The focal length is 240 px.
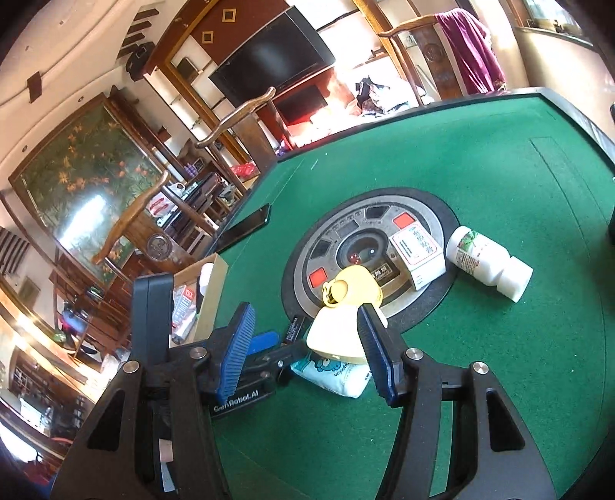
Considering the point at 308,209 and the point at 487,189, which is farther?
the point at 308,209

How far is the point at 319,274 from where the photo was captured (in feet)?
0.95

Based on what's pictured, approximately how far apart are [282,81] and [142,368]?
7.994 feet

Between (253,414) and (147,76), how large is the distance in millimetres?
3680

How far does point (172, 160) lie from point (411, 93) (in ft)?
10.62

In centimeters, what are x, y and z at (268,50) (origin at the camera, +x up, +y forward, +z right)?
(183.6, 156.5, -32.3)

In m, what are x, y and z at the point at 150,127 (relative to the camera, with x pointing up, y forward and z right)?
(1.911, 2.719, -2.363)

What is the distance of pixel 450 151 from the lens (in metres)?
0.30

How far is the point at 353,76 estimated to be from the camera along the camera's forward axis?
1.67m

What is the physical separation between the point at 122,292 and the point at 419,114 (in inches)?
127.90

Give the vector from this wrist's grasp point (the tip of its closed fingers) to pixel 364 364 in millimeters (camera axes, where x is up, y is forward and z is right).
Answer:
(-52, 38, 47)

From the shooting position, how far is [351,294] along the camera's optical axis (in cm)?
20.0

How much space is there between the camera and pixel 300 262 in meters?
0.33

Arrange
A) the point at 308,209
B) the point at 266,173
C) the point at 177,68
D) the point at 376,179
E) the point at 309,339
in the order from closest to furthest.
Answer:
the point at 309,339 < the point at 376,179 < the point at 308,209 < the point at 266,173 < the point at 177,68

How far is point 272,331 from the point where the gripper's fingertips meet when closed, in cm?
13.5

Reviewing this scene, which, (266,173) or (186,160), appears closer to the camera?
(266,173)

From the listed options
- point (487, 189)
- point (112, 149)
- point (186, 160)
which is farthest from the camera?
point (186, 160)

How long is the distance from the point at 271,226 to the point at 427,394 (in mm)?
423

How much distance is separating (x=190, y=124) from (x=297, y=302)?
327.4 cm

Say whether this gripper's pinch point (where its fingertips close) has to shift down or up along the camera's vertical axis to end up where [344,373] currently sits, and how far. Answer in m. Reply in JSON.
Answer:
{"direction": "down", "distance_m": 0.061}

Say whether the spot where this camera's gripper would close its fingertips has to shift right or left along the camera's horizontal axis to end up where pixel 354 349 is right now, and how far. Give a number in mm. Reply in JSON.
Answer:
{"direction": "right", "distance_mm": 36}

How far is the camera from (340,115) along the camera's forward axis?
1810 mm

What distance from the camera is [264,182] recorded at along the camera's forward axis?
0.68 meters

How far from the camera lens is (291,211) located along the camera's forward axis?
449mm

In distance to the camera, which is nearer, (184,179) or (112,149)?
(112,149)

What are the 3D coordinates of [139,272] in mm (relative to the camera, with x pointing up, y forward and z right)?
(-267, 2508, -2111)

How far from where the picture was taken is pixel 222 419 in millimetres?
214
